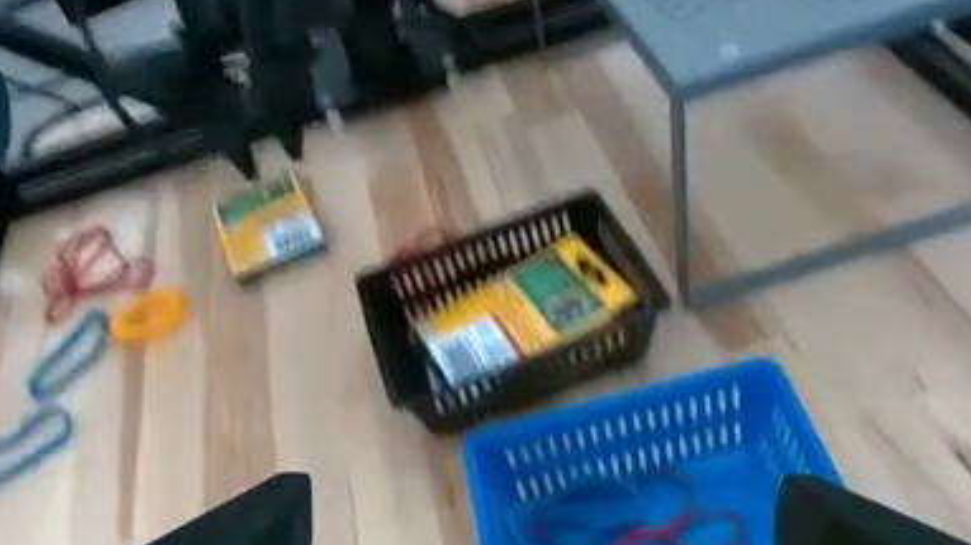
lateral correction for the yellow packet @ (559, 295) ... Right
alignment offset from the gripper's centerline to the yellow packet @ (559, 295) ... Right 41 millimetres and down 73 millimetres
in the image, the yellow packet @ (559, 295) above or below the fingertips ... Above
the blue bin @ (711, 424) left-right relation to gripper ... Right
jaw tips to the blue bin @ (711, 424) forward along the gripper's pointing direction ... 275 millimetres
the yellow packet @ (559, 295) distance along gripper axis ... 363 millimetres
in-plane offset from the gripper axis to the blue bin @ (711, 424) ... Right 109 millimetres and down 114 millimetres
